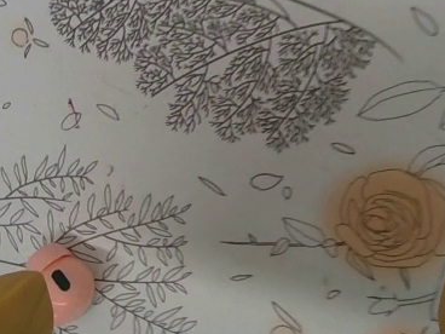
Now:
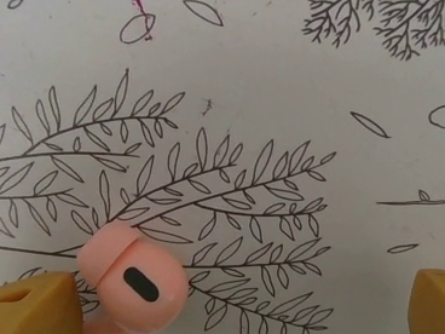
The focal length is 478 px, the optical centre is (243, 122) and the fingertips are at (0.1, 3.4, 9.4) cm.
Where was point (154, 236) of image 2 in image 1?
[78, 256]
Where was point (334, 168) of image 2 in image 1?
[190, 215]
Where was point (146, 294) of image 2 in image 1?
[63, 286]
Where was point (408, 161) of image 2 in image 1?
[239, 212]
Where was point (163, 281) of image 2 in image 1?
[77, 283]
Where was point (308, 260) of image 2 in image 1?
[178, 282]
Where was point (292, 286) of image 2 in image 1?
[167, 300]
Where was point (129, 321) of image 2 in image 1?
[53, 309]
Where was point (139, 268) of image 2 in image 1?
[62, 270]
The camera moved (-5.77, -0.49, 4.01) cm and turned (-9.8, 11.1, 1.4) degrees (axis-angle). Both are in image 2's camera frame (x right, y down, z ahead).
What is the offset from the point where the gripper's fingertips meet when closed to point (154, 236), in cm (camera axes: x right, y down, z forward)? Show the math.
In image 1: (78, 256)
Lens distortion: small
With the camera's turn undone = (78, 256) rotated by (9.8, -11.1, -1.4) degrees = (-24, 184)
Shift in x = -24 - 154 = -178 px
Pixels from centre = -24 - 243 = -267 px
Depth = (focal length * move right - pixels from centre * move ahead) / shift = (478 * (-5.77) - (-267) * 4.01) / (-178) = (-2758.06 - (-1070.67)) / (-178) = -1687.39 / (-178) = 9.5 cm
Right of the camera = (x - centre x) * depth / focal length = (154 - 243) * 9.5 / 478 = -1.8 cm
Down from the camera = (y - centre y) * depth / focal length = (236 - 122) * 9.5 / 478 = 2.3 cm
Offset = (right, down, depth) - fingertips = (-1.8, 2.3, 9.5) - (0.1, 3.4, 9.4) = (-1.9, -1.1, 0.1) cm
Between the fingers? maybe
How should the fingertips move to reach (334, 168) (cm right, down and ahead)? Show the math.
In image 1: (190, 215)
Lens distortion: small
With the camera's turn undone = (190, 215) rotated by (9.8, -11.1, -1.4) degrees = (96, 136)
Shift in x = 96 - 334 = -238 px
Pixels from centre = 96 - 243 = -147 px
Depth = (focal length * move right - pixels from centre * move ahead) / shift = (478 * (-5.77) - (-147) * 4.01) / (-238) = (-2758.06 - (-589.47)) / (-238) = -2168.59 / (-238) = 9.1 cm
Right of the camera = (x - centre x) * depth / focal length = (334 - 243) * 9.1 / 478 = 1.7 cm
Down from the camera = (y - centre y) * depth / focal length = (168 - 122) * 9.1 / 478 = 0.9 cm
Offset = (right, down, depth) - fingertips = (1.7, 0.9, 9.1) - (0.1, 3.4, 9.4) = (1.6, -2.5, -0.3) cm
Between the fingers? no
